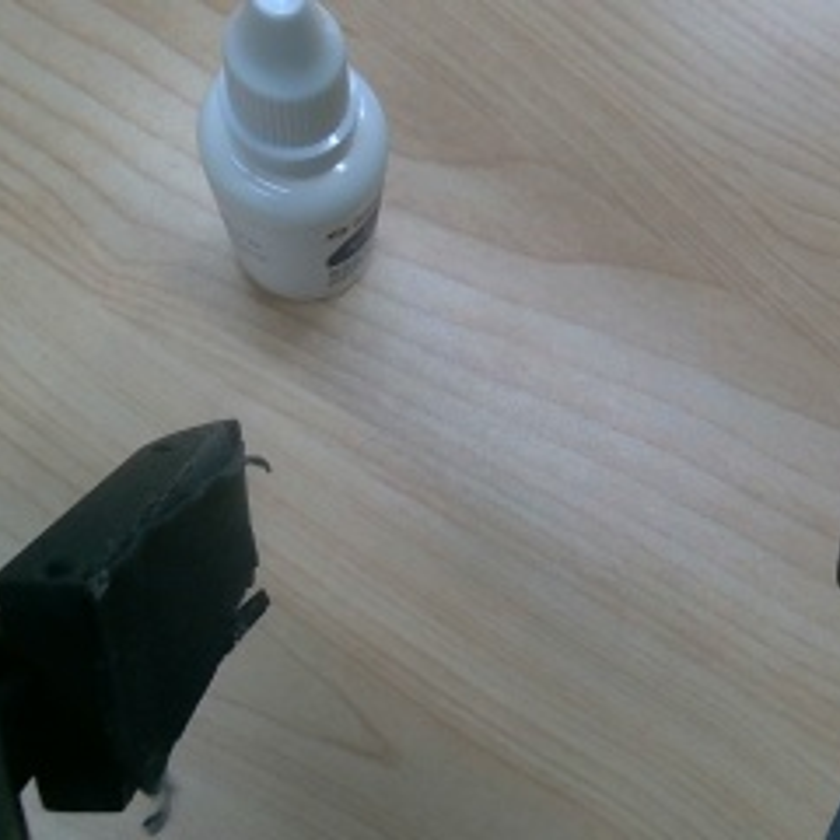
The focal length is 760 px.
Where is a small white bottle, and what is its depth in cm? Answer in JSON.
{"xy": [292, 131], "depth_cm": 10.7}
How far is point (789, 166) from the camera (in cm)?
19.4
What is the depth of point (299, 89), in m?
0.101
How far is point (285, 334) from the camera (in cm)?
16.5
